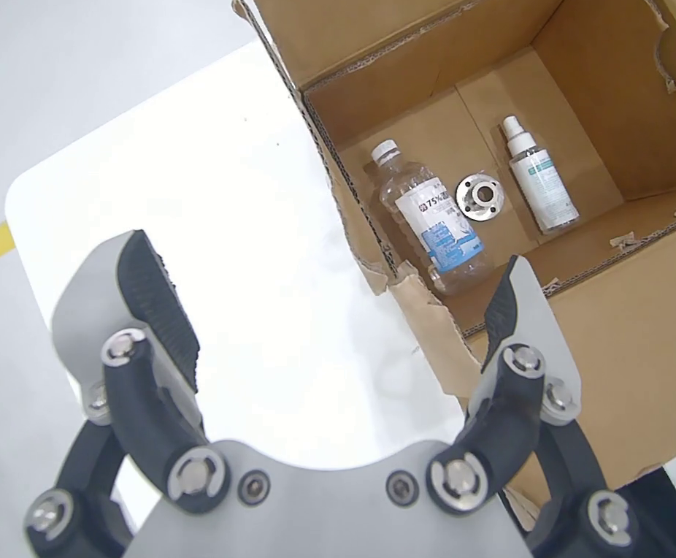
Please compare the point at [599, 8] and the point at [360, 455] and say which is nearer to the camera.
The point at [599, 8] is in front.
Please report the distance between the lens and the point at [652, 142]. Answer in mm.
Depth: 320 mm.
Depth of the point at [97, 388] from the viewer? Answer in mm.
Roughly 81 mm from the viewpoint.
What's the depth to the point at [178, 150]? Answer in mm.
Somewhere near 440 mm.
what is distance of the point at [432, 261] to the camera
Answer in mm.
Approximately 365 mm.
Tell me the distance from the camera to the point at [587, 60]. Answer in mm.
It's about 336 mm away.
